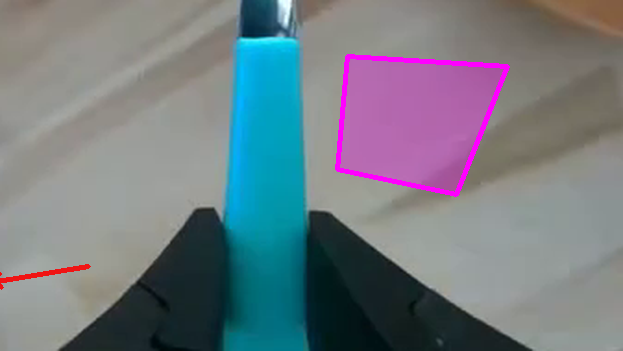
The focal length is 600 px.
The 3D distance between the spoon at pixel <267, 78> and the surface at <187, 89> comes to 5.7 inches.
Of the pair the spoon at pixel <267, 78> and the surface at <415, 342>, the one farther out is the spoon at pixel <267, 78>.
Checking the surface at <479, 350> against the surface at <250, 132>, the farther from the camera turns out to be the surface at <250, 132>.
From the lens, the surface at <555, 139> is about 10.7 inches away.
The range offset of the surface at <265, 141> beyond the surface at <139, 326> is 1.3 inches.
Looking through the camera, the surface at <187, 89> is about 9.3 inches away.
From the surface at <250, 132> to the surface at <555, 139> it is 8.1 inches.
